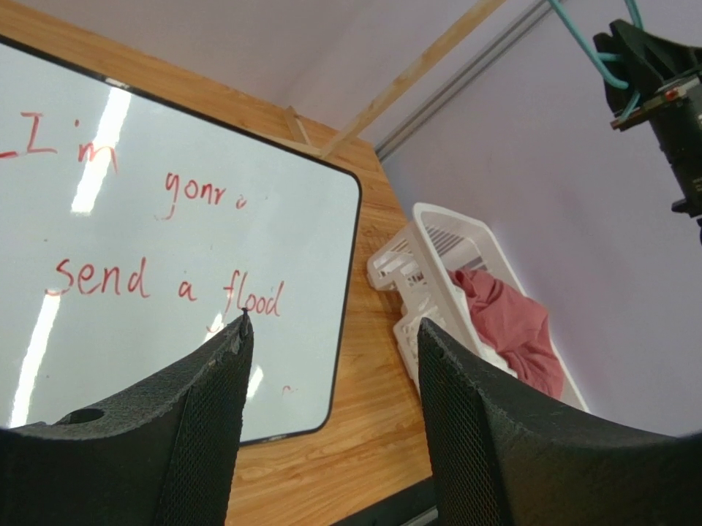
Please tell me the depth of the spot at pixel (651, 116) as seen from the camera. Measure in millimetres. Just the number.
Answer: 486
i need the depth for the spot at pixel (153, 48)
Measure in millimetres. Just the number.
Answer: 719
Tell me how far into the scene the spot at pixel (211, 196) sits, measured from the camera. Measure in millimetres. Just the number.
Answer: 415
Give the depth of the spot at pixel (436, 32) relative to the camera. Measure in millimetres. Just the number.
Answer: 909
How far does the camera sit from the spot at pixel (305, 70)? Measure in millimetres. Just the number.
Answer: 872
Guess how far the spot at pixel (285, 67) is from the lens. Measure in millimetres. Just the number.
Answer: 848
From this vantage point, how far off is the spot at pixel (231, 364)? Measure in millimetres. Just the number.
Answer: 114
